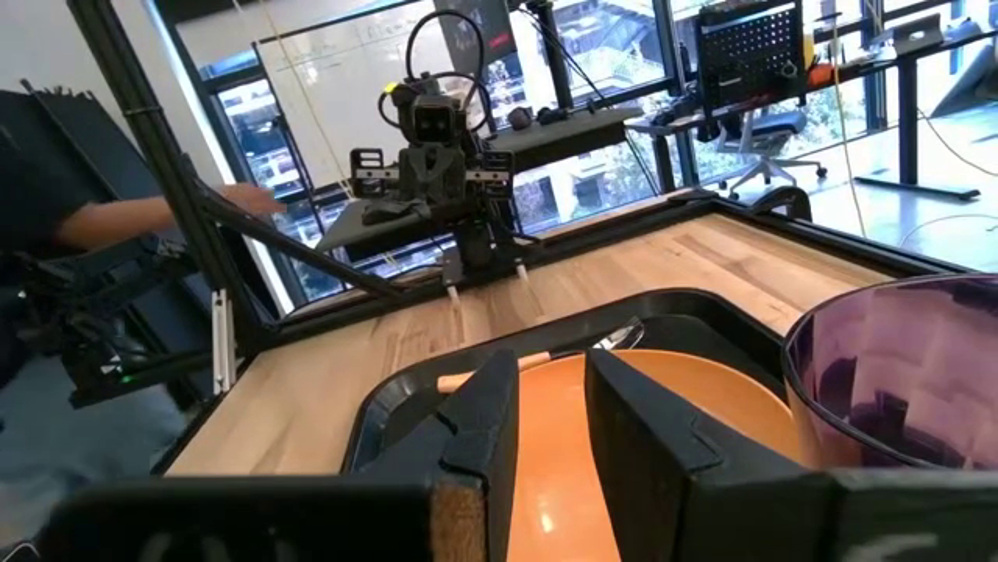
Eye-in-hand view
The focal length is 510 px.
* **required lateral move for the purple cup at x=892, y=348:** right
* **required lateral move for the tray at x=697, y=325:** right
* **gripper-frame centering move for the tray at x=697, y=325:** right: 17 centimetres / down: 15 centimetres
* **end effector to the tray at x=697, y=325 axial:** 34 centimetres
